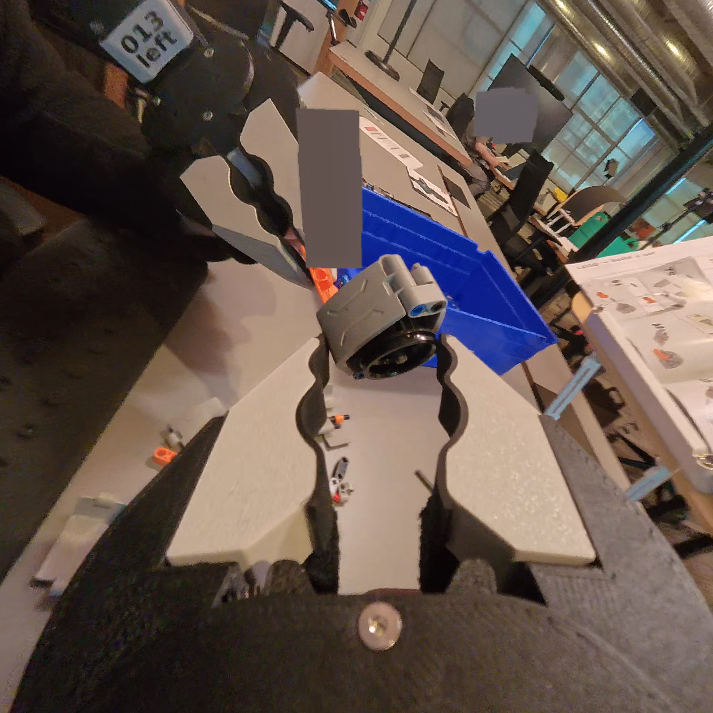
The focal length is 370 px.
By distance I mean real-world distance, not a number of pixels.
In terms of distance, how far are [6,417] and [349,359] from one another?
192mm

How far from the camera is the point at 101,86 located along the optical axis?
1.725 feet

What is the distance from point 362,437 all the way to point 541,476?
0.274 m

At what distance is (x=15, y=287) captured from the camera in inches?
9.97

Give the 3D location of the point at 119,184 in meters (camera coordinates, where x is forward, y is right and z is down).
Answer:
(0.320, -0.190, -0.138)

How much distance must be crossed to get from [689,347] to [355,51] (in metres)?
2.394

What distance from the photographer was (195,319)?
336mm

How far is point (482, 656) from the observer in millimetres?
44

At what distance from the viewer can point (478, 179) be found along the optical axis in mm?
3948

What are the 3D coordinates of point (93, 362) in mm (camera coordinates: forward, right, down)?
(245, -165, 5)

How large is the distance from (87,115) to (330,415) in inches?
12.02

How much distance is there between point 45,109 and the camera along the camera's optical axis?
0.983ft

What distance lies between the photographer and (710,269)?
1.330ft

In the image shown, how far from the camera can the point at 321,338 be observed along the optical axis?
0.442 ft

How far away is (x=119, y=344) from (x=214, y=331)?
0.083 meters

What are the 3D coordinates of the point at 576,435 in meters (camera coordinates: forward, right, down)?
(0.569, 0.364, 0.131)

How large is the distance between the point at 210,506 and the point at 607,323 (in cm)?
41.9

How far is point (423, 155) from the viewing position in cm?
157.2
